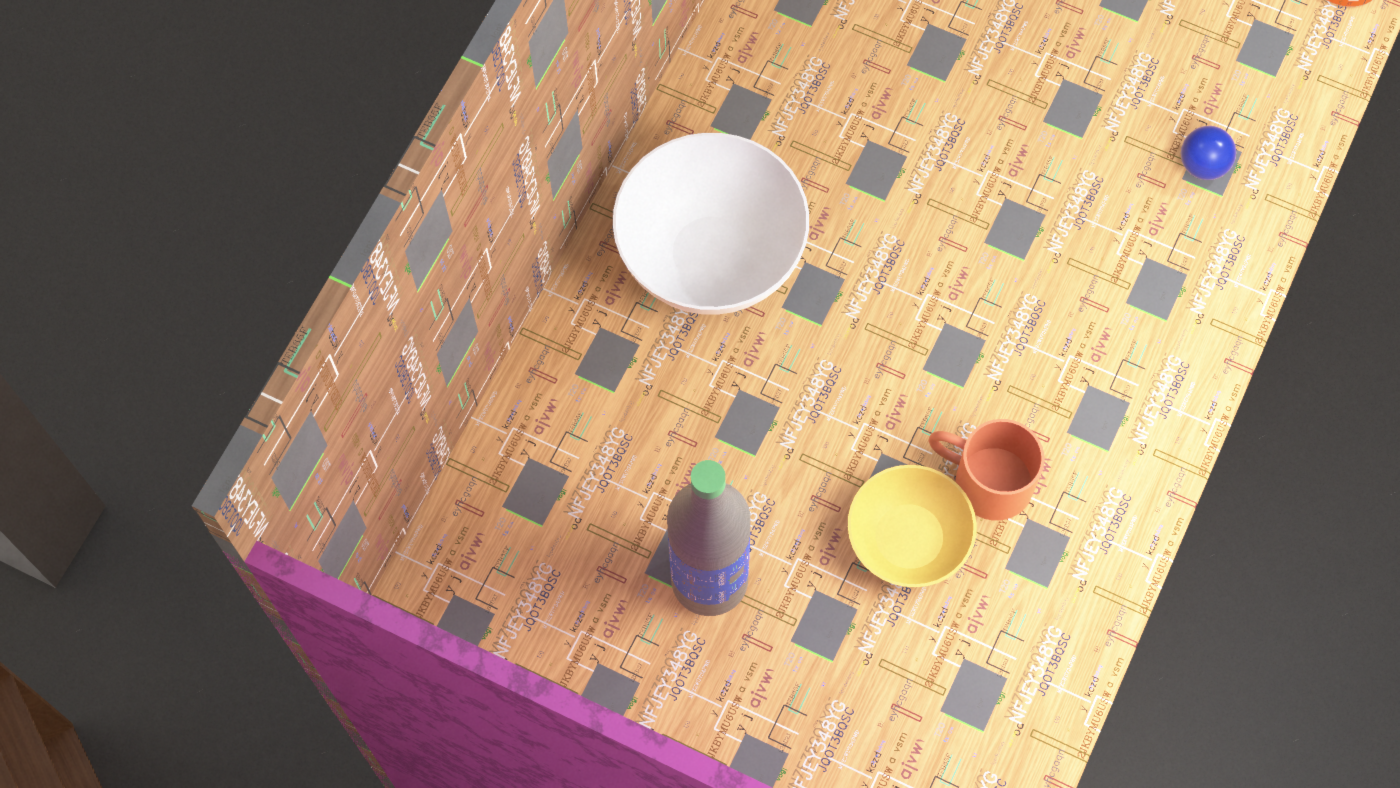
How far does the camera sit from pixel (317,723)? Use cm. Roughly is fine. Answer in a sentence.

It's roughly 302 cm from the lens.

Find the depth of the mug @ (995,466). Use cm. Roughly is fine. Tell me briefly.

221 cm.

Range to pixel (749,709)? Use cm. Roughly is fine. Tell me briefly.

Estimated at 213 cm.

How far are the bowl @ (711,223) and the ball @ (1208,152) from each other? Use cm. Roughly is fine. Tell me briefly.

Looks like 52 cm.

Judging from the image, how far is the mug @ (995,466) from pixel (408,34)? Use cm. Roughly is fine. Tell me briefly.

Somewhere around 155 cm.

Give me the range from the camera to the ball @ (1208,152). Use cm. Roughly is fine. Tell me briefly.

229 cm, roughly.

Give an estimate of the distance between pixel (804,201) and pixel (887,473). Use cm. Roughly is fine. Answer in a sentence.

I'd say 29 cm.

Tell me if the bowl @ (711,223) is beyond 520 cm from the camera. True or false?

False

